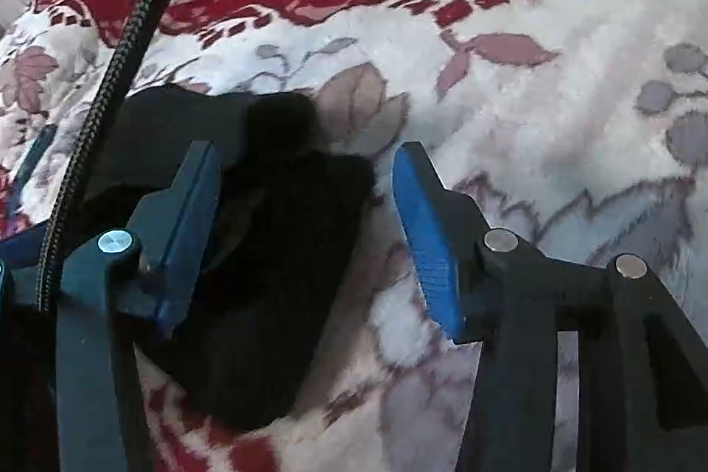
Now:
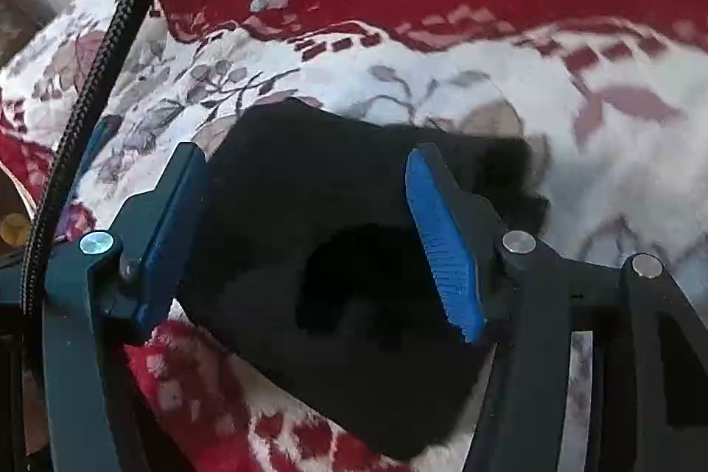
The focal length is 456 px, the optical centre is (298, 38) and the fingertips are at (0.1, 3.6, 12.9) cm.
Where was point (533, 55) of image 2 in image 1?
[404, 14]
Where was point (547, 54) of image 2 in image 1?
[418, 12]
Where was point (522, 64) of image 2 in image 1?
[392, 25]
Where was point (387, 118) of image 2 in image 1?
[263, 94]
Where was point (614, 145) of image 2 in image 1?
[475, 97]
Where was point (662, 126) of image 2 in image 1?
[534, 72]
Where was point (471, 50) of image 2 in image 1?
[345, 18]
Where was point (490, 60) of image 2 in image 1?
[361, 24]
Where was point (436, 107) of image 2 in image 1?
[303, 78]
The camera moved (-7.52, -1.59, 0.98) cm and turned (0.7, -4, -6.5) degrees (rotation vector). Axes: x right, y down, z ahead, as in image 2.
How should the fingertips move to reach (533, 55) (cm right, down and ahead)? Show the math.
In image 1: (404, 14)
Lens distortion: too large to triangulate
Depth by eye ≈ 30.8 cm
Right of the camera ≈ 17.5 cm
Down from the camera ≈ 1.2 cm
Offset = (right, down, depth) - fingertips = (17.5, 1.2, 30.8) - (0.1, 3.6, 12.9) = (17.4, -2.4, 17.9) cm
Would closing now pinch that exact spot? no
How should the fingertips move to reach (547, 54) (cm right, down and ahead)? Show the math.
In image 1: (418, 12)
Lens distortion: too large to triangulate
Depth by eye ≈ 30.0 cm
Right of the camera ≈ 18.3 cm
Down from the camera ≈ 1.2 cm
Offset = (right, down, depth) - fingertips = (18.3, 1.2, 30.0) - (0.1, 3.6, 12.9) = (18.2, -2.4, 17.1) cm
Would closing now pinch that exact spot? no
